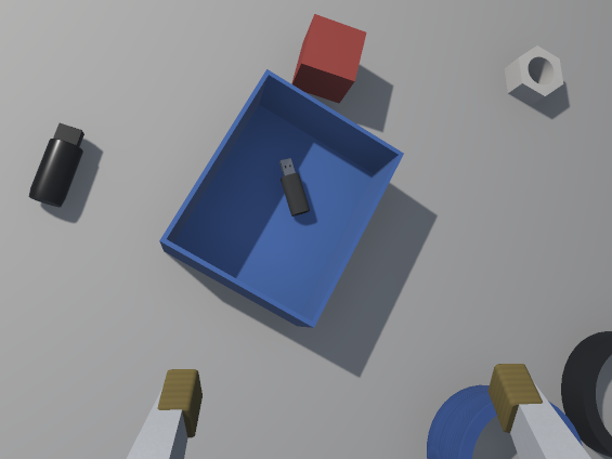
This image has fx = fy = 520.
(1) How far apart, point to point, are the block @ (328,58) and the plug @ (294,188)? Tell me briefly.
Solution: 3.7 in or so.
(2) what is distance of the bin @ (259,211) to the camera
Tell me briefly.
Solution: About 14.9 in.
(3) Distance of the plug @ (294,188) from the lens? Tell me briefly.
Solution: I'd say 14.7 in.
